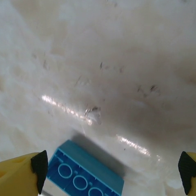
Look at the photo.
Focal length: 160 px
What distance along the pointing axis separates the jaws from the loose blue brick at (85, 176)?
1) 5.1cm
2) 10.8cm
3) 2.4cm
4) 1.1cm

3)

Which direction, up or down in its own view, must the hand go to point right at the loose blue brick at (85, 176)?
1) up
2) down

2)

